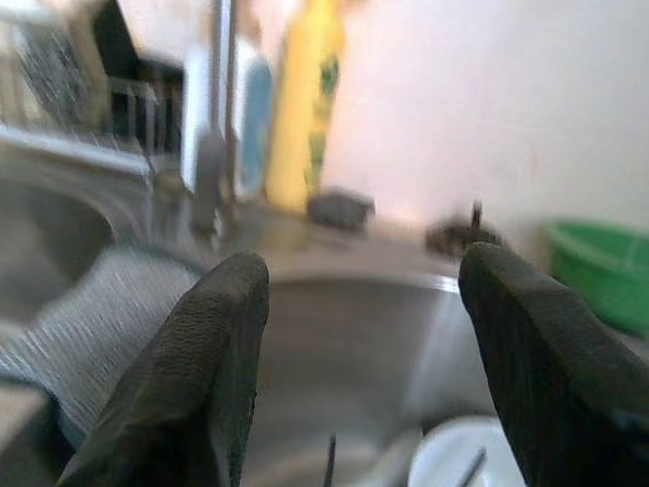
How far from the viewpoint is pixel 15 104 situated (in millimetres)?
423

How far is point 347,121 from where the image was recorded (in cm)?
41.6

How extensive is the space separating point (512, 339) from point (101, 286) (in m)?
0.232

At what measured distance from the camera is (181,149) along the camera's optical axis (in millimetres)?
399

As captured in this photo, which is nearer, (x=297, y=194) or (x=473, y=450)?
(x=473, y=450)

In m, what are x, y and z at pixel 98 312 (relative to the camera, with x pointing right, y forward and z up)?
(-0.113, 0.228, -0.034)

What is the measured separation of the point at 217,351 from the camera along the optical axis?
0.206 ft

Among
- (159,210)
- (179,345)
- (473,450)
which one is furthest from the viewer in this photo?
(159,210)

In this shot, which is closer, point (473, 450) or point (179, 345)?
point (179, 345)

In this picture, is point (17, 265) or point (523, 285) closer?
point (523, 285)

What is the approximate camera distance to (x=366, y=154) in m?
0.423

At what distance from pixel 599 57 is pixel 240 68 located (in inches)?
11.54

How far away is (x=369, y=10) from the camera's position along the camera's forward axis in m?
0.383

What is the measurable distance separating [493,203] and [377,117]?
0.440ft

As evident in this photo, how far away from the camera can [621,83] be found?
0.369 metres

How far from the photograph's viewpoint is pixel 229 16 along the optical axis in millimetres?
291

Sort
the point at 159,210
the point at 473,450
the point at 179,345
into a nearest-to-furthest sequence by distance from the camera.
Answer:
the point at 179,345
the point at 473,450
the point at 159,210

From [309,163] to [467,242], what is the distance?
0.152 m

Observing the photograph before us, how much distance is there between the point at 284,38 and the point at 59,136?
0.726ft

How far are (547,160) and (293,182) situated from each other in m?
0.227

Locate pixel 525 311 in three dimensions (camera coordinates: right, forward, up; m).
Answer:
(0.031, 0.069, -0.010)

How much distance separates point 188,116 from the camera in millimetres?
383

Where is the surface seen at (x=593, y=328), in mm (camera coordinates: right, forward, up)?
(38, 64, -12)
